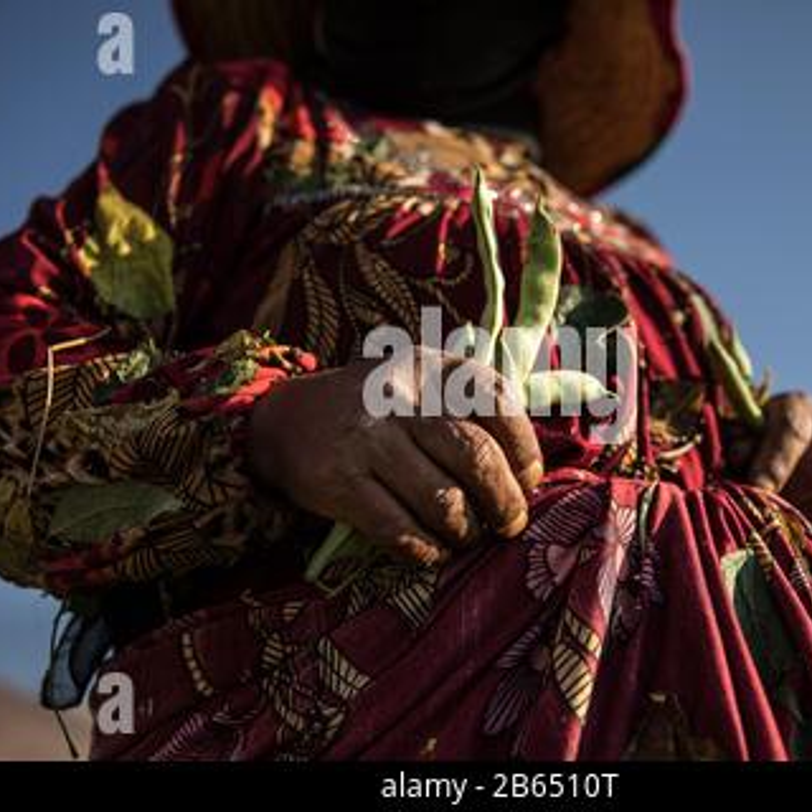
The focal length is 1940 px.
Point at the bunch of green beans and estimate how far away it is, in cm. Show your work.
Position in the image: (498, 346)
Edges: (336, 589), (559, 239)
Size in pixels = √((559 − 336)² + (589 − 239)²) = 415 px
Physical size ≈ 15.6 cm
Distance = focal length × physical size ÷ size in pixels = 1940 × 15.6 ÷ 415 = 72.9 cm
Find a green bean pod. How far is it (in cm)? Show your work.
Position in the image: (488, 267)
Edges: (478, 168), (491, 364)
Size in pixels = √((491 − 478)² + (364 − 168)²) = 196 px
Physical size ≈ 7.2 cm
Distance = focal length × physical size ÷ size in pixels = 1940 × 7.2 ÷ 196 = 71.3 cm
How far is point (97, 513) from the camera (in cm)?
70.9
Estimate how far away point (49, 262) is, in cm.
80.6
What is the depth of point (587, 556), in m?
0.67
